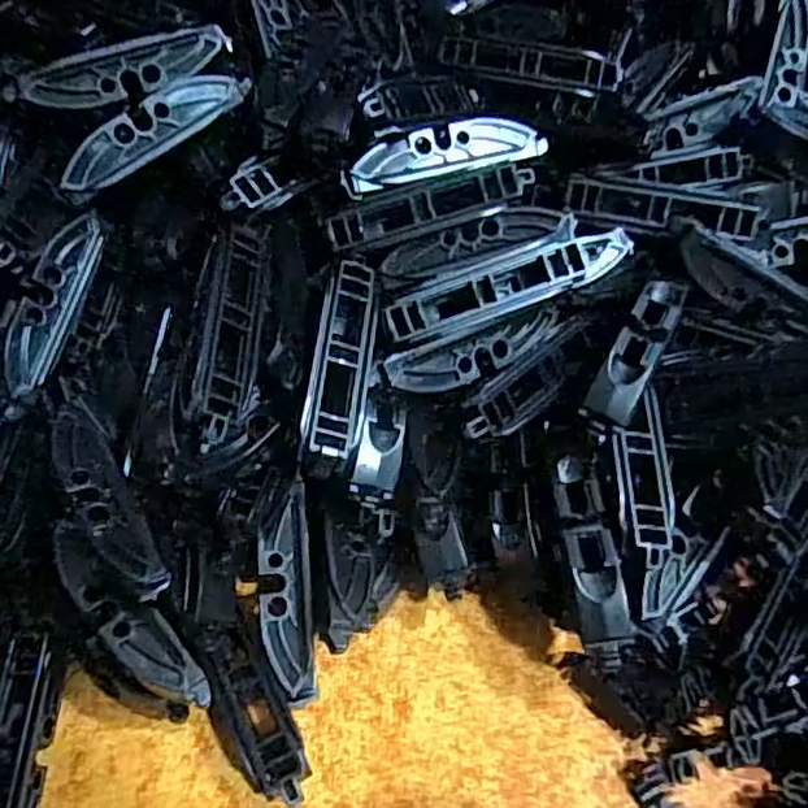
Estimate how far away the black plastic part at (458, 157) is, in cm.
28.5
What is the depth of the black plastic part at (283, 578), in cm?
26.6
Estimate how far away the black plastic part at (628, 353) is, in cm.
26.1
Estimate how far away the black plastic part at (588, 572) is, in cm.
24.1
